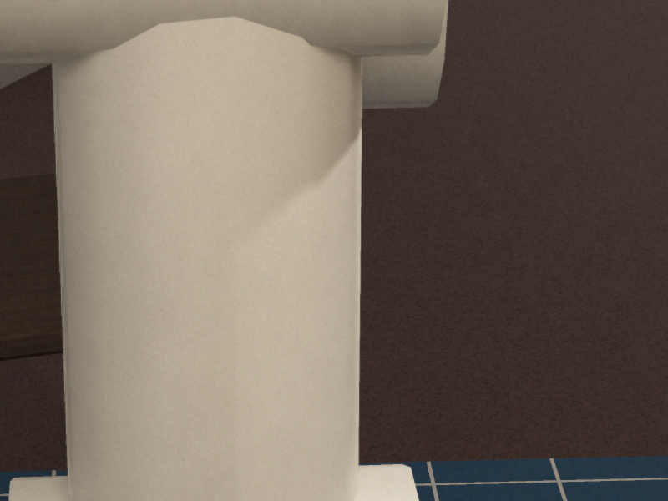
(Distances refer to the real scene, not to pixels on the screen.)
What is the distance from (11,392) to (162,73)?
2684 millimetres

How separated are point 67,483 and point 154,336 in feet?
0.257

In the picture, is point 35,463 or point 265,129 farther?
point 35,463

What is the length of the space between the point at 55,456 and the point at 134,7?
2.525 metres

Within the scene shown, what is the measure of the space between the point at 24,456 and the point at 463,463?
2.124 metres

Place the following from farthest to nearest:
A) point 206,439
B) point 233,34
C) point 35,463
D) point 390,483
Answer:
point 35,463
point 390,483
point 206,439
point 233,34

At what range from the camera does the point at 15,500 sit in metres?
0.642

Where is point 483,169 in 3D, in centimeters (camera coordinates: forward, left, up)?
(402.4, -25.0, 13.7)

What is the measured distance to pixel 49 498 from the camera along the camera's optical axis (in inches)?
25.32

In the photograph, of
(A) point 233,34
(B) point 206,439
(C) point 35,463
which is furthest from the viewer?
(C) point 35,463

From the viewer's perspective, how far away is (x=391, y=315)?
3459 mm

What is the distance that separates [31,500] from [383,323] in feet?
9.164

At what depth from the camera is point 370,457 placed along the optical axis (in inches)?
119.79

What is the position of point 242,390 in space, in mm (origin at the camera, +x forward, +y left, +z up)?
(596, 23, -35)

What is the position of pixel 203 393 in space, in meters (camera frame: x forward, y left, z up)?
(0.596, 0.033, -0.036)

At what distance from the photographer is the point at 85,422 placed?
0.617m

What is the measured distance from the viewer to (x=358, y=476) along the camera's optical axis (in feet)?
2.153

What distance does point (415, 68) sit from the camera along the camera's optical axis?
0.736m

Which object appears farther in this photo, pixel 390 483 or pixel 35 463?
pixel 35 463

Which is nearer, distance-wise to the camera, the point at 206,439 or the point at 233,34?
the point at 233,34

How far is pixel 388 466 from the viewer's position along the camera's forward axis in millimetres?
672

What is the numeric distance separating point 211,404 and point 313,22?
10.1 centimetres

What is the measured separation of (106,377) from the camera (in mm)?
603
